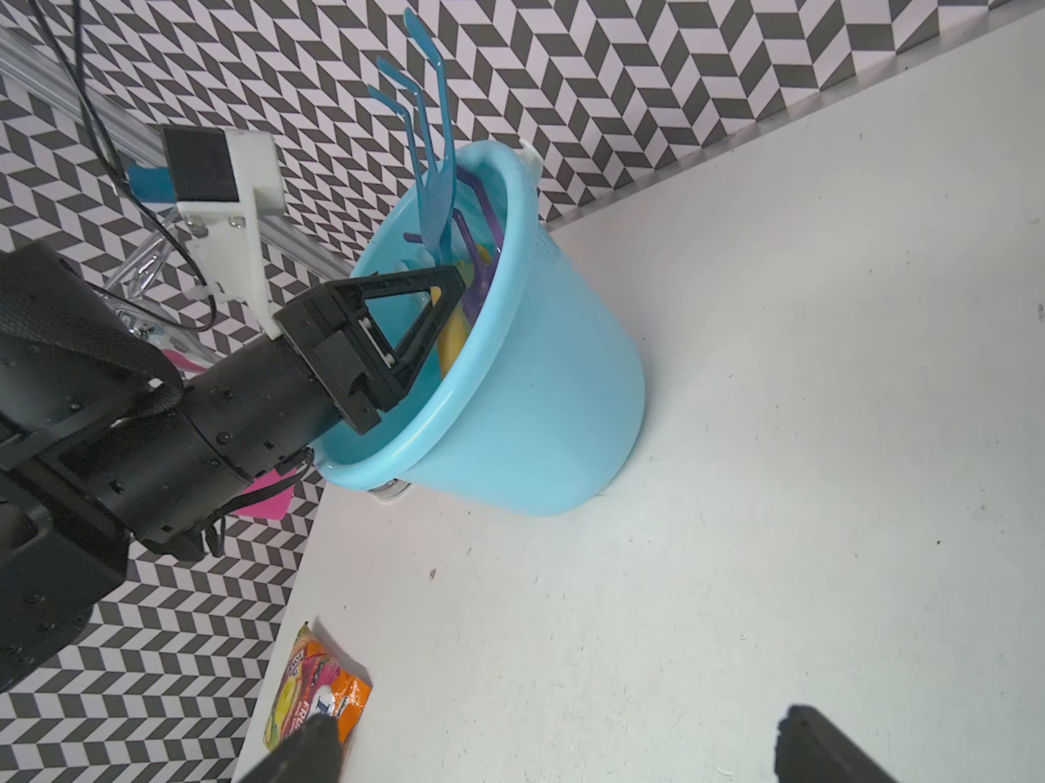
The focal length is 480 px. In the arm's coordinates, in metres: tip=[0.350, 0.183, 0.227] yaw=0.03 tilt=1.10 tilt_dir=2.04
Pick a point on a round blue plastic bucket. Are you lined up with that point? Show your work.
Round blue plastic bucket: pixel (519, 433)
Going straight down, the gripper lands at: (814, 725)
Error right in the image ≈ -0.097 m
Error up in the image ≈ 0.141 m
Image right, in the arm's axes = (cos(yaw), sin(yaw)) = (cos(0.03), sin(0.03)) = (1.000, 0.030)
Image up, in the arm's axes = (-sin(yaw), cos(yaw)) = (-0.030, 1.000)
Move = error right · image right + error up · image up = -0.097 · (1.000, 0.030) + 0.141 · (-0.030, 1.000) = (-0.101, 0.138) m
Goal = tip + move = (0.350, 0.183) + (-0.101, 0.138) = (0.249, 0.321) m
Length of the move = √((-0.101)² + 0.138²) = 0.171 m
Lined up (within 0.02 m)? 0.171 ≥ 0.02, so no
